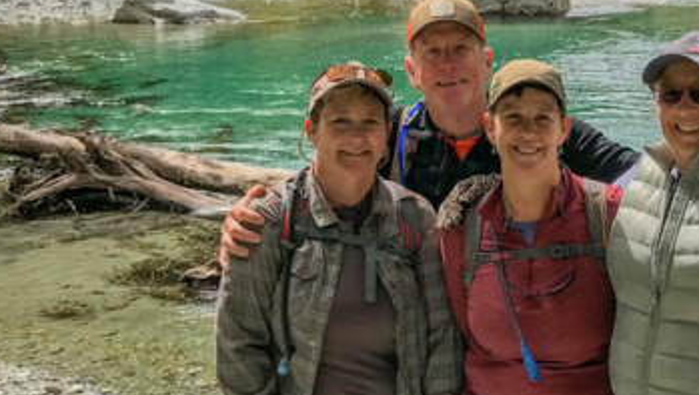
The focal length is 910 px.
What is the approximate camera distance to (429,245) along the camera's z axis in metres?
2.60

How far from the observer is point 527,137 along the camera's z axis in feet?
7.95

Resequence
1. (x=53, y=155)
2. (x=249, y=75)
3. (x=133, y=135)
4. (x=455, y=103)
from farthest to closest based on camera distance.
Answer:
(x=249, y=75) > (x=133, y=135) > (x=53, y=155) > (x=455, y=103)

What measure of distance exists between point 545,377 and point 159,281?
18.5ft

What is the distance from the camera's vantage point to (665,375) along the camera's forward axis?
2.23m

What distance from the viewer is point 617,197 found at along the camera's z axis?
100 inches

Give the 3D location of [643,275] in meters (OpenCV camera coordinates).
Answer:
(0.77, 0.21, 2.29)

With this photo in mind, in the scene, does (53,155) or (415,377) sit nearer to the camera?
(415,377)

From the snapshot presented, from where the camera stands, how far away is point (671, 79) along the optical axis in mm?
2335

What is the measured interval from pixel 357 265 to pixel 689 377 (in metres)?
0.95

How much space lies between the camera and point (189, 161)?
10761mm

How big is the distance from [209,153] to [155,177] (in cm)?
222

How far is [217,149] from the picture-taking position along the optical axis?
12.7m

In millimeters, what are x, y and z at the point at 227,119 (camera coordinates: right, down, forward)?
(-1884, -1250, 14832)

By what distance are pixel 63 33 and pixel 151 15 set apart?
285 cm

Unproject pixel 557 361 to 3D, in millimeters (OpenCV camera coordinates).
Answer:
(575, 453, 2452)

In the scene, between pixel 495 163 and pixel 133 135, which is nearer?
pixel 495 163

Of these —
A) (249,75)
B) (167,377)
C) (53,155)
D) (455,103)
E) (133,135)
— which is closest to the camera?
(455,103)

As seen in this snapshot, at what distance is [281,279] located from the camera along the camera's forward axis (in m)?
2.62

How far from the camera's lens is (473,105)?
302cm

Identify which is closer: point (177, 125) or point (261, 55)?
point (177, 125)

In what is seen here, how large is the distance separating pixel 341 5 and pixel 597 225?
30.2 meters

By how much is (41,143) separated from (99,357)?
6095 millimetres
